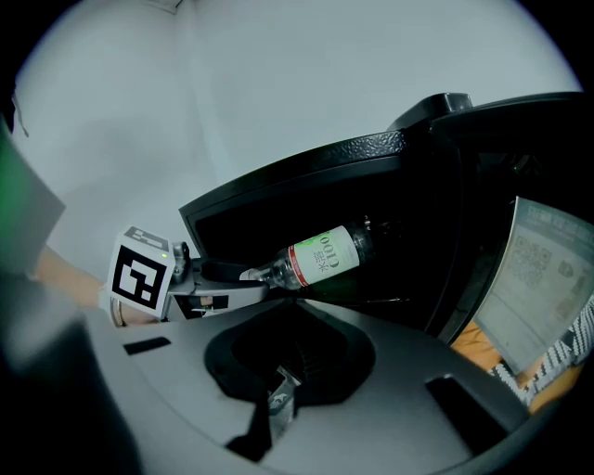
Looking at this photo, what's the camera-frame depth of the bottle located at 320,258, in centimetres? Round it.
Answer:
About 18 centimetres.
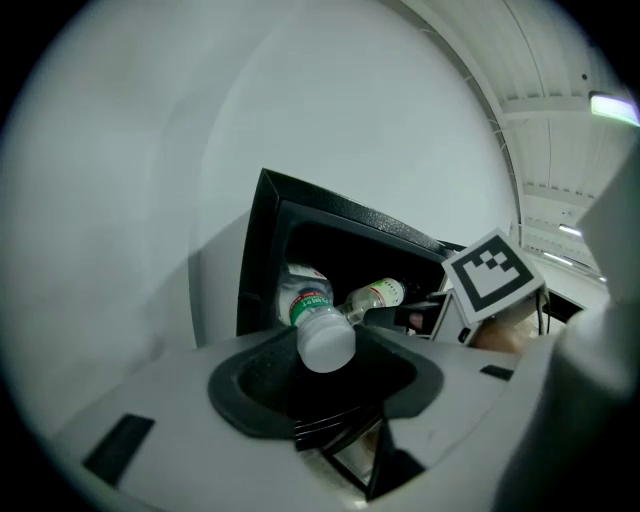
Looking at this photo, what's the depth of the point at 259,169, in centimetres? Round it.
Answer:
About 39 centimetres.
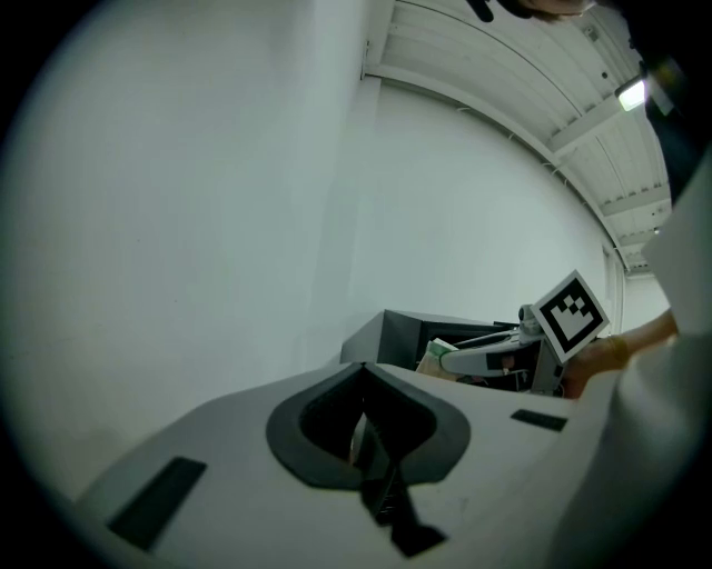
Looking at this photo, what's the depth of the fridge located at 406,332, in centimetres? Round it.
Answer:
About 48 centimetres.
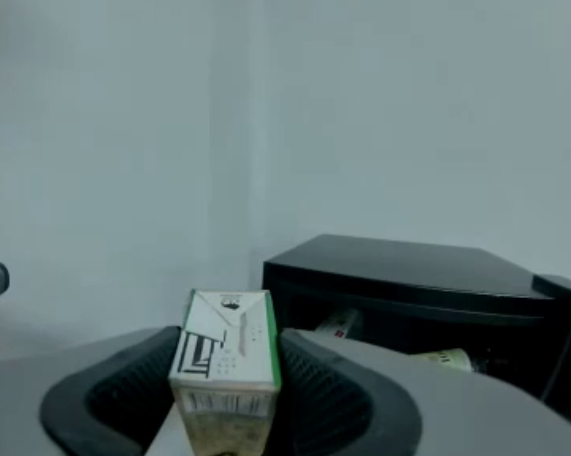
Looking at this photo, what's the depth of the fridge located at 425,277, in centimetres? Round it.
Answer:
About 26 centimetres.
